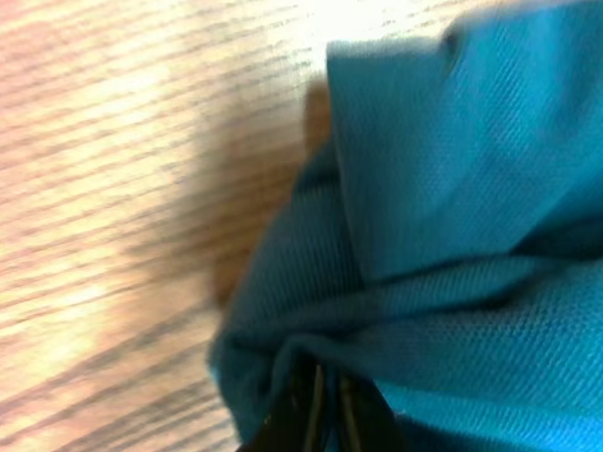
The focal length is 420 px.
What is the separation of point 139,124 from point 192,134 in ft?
0.045

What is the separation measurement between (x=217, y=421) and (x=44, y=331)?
0.057 metres

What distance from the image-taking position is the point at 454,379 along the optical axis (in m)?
0.075

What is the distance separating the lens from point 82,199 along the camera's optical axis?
0.117 meters

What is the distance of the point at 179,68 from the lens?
110 millimetres

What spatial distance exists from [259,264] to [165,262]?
0.033m

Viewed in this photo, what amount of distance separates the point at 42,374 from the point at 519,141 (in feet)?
0.473

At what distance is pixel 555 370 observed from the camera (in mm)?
70

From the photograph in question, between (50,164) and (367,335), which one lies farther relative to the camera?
(50,164)

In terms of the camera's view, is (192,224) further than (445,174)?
Yes

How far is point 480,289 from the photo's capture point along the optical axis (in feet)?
0.274

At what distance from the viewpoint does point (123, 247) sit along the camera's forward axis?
0.390 feet

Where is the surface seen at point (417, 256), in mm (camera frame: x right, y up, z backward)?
(25, -6, -88)

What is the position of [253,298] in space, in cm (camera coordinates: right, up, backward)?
(-1.1, -1.7, -10.0)

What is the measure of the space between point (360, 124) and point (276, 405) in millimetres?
58

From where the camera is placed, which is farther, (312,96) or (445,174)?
(312,96)

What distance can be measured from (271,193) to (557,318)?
7.5 centimetres

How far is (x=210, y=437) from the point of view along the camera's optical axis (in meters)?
0.131

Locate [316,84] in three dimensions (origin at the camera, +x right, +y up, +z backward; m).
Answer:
(0.004, 0.037, -0.110)

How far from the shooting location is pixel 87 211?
117mm

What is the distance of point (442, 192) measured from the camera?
0.285ft
